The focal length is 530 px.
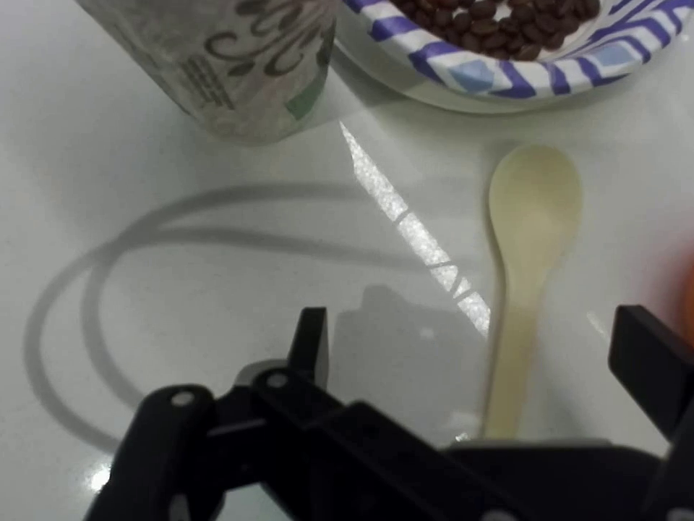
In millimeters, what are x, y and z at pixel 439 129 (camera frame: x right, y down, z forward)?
(37, -53, 213)

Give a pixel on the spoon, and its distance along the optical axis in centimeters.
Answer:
[524,289], 20.3 centimeters

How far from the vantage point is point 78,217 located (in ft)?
0.668

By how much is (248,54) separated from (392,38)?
0.068m

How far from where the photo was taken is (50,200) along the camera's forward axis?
0.204m

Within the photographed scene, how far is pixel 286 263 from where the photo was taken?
20.3 centimetres

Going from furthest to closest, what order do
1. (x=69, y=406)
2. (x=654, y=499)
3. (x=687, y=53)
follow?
1. (x=687, y=53)
2. (x=69, y=406)
3. (x=654, y=499)

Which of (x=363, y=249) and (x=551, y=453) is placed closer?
(x=551, y=453)

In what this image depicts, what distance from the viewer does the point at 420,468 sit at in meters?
0.082

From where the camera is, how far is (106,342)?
0.197 meters

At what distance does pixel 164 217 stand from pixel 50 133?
55 millimetres

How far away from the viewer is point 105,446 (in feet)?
0.627

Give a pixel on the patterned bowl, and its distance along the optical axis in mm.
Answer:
[559, 77], 179 mm

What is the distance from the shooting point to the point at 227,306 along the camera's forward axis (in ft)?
0.655

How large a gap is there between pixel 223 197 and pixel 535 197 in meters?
0.122

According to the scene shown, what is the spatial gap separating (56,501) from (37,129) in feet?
0.447

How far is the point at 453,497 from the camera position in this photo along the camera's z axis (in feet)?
0.239

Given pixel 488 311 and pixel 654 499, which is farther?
pixel 488 311

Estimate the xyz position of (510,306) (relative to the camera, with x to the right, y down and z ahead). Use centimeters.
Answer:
(6.3, 1.8, 20.2)
